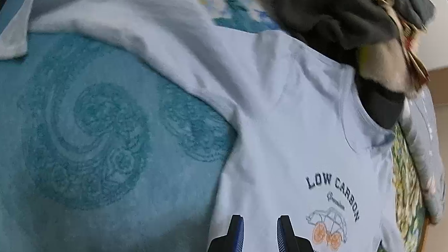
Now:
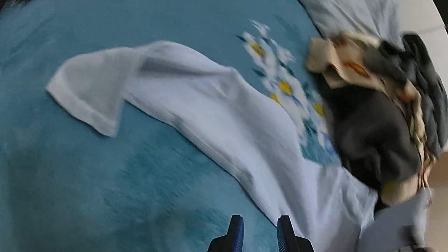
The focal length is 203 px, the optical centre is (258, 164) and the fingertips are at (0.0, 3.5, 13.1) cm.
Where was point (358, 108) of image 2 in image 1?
out of view
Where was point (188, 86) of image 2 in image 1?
[88, 1]
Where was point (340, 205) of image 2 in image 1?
[301, 79]
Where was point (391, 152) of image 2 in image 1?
[349, 14]
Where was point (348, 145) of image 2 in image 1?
[291, 15]
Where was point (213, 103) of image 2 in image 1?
[110, 4]
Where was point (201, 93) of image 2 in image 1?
[100, 1]
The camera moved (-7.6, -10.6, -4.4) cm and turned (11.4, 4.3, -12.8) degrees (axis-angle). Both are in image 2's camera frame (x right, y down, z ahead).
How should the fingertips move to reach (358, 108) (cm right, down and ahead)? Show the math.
In image 1: out of view, so can't triangulate
Depth by eye ≈ 28.1 cm
Right of the camera ≈ 15.8 cm
Down from the camera ≈ -8.8 cm
From the fingertips = (right, down, depth) - fingertips = (15.8, -8.8, 28.1) - (0.0, 3.5, 13.1) = (15.8, -12.3, 15.0) cm
Is that point where the fingertips would close? no
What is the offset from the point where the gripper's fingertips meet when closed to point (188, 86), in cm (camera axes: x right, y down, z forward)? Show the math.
In image 1: (88, 1)
Lens distortion: too large to triangulate
Depth by eye ≈ 15.7 cm
Right of the camera ≈ -6.0 cm
Down from the camera ≈ -6.7 cm
From the fingertips = (right, down, depth) - fingertips = (-6.0, -6.7, 15.7) - (0.0, 3.5, 13.1) = (-6.0, -10.2, 2.6) cm
Is that point where the fingertips would close? no
